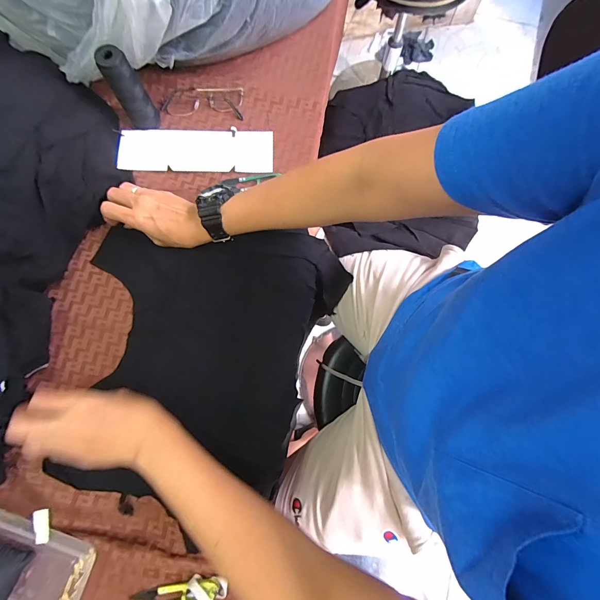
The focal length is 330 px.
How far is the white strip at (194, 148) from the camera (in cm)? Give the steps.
Edge pixels: (117, 150), (273, 152)
Real size ≈ 24.4 cm
Apparent size = √((273 - 117)² + (152 - 150)²) = 156 px
Distance from the camera = focal length · real size / apparent size = 330 · 24.4 / 156 = 51.6 cm
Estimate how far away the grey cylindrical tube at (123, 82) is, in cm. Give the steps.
Edge pixels: (102, 46), (152, 129)
Real size ≈ 13.6 cm
Apparent size = √((152 - 102)² + (129 - 46)²) = 97 px
Distance from the camera = focal length · real size / apparent size = 330 · 13.6 / 97 = 46.3 cm
